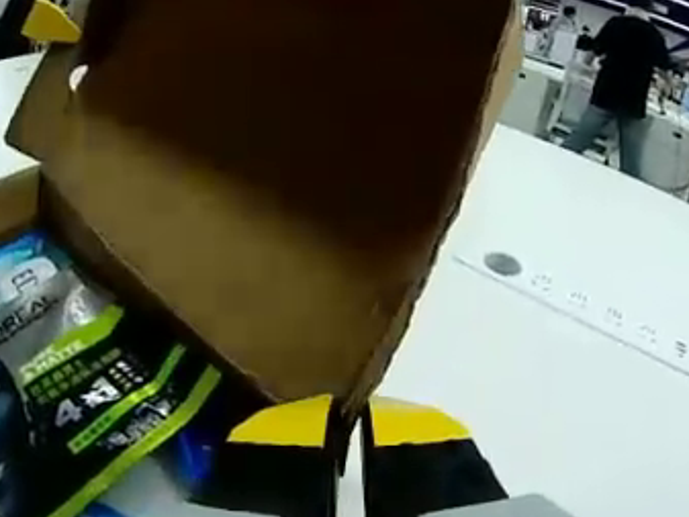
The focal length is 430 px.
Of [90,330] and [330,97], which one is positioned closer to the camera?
[330,97]

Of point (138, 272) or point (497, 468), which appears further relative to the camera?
point (497, 468)

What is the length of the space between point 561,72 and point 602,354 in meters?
3.024

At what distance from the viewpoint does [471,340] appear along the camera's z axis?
1.057 feet

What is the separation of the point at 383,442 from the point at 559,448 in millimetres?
214

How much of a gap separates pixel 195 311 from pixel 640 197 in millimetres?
806

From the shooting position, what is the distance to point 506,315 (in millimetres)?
350

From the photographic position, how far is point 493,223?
49.2 centimetres

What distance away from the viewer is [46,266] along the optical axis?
0.253 m

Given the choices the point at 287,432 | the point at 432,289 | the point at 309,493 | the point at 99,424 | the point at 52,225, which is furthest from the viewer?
the point at 432,289

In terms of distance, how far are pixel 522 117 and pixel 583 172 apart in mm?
2286

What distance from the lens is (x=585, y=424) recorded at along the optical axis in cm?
25.6

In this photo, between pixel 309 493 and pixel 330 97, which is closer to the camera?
pixel 309 493

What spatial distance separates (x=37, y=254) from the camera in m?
0.266

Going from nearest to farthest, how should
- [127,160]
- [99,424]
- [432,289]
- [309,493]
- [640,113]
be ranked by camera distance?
[309,493] → [99,424] → [127,160] → [432,289] → [640,113]

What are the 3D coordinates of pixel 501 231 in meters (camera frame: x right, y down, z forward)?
(0.182, -0.028, 0.477)

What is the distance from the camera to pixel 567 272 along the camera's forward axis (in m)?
0.418

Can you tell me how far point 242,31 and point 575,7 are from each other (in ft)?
19.648

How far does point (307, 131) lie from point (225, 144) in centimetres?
4.5

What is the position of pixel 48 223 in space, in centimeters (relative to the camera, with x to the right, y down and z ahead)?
(-23.0, -2.0, 27.7)

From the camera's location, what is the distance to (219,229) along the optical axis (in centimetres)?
18.2

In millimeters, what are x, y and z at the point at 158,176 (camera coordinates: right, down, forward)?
(-96, -40, 204)

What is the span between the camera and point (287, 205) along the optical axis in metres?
0.174
